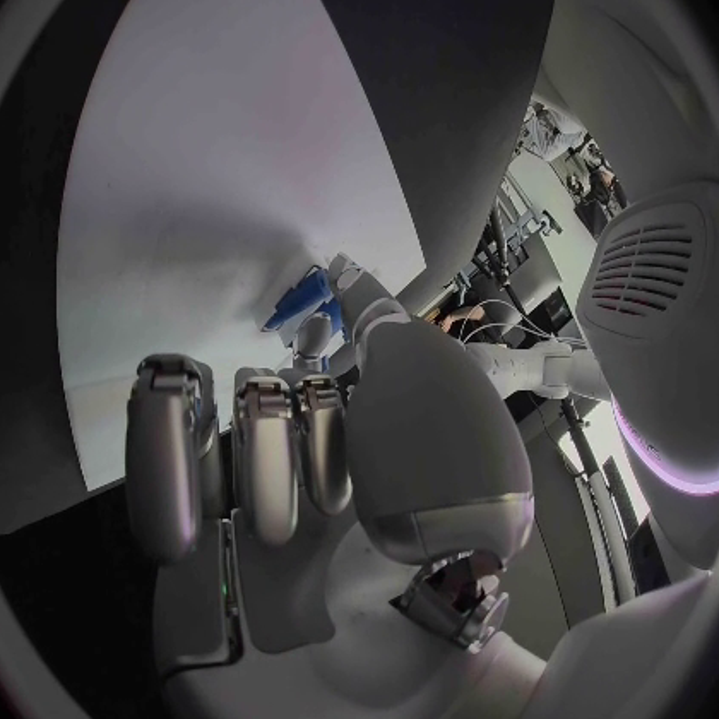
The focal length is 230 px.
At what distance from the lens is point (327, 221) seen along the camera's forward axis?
0.124 meters

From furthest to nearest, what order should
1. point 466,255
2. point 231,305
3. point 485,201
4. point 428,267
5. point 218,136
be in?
point 466,255
point 428,267
point 485,201
point 231,305
point 218,136

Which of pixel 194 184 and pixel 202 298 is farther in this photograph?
pixel 202 298

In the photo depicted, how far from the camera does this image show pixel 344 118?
0.246 ft

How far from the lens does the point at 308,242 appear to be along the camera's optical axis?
12.8cm

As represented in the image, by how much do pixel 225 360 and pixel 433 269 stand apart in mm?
406

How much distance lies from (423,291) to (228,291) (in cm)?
51.6

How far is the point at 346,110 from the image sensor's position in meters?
0.072

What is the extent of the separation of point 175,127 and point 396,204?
14.8 cm

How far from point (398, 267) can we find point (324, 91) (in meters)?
0.218

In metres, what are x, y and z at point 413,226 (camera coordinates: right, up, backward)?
(0.054, 0.104, -0.207)

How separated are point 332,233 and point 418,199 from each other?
0.299 ft

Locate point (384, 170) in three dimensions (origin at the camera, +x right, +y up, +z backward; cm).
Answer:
(1.6, 8.9, -11.8)

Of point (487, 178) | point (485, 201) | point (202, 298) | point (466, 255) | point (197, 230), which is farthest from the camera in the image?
point (466, 255)

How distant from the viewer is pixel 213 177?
0.060m

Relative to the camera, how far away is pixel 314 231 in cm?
12.4

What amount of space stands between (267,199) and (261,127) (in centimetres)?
2.9

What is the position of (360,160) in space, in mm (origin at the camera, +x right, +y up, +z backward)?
(1, 81, -100)

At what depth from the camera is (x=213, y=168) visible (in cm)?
5.7

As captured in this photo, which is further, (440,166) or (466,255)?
(466,255)

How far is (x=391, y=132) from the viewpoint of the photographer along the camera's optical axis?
96 mm

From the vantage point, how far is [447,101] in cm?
9.6
